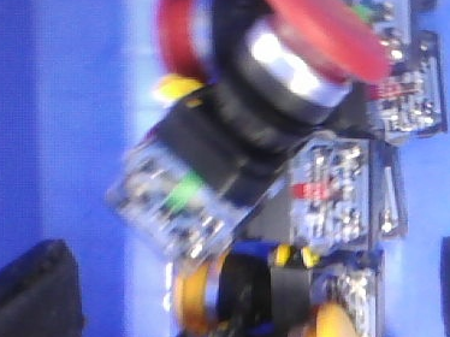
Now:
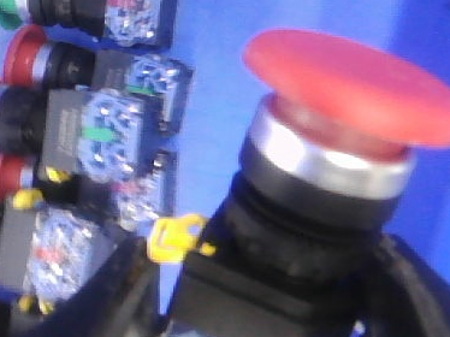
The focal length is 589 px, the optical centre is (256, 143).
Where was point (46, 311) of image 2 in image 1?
[310, 262]
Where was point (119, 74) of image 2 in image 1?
out of view
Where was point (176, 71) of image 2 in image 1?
out of view
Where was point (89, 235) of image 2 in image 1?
[358, 153]
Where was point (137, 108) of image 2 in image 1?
out of view
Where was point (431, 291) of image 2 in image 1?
on the gripper
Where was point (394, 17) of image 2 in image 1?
out of view
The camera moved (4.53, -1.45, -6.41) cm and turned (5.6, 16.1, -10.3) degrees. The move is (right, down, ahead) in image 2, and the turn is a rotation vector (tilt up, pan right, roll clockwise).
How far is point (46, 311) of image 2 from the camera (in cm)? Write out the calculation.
Same point in image 1: (310, 262)
Lens distortion: small
Without the rotation = (310, 262) rotated by (-5.6, -16.1, 10.3) degrees = (114, 319)
Disparity in x = 114 - 46 = 68 px
Pixels from centre = 114 - 256 = -142 px
Depth = (focal length · move right - pixels from centre · move ahead) / disparity = (589 · 4.53 - (-142) · (-6.41)) / 68 = (2668.17 - 910.22) / 68 = 1757.95 / 68 = 25.9 cm
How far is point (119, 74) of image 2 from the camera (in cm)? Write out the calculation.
Same point in image 1: out of view, so can't triangulate
Depth by eye ≈ 25.5 cm
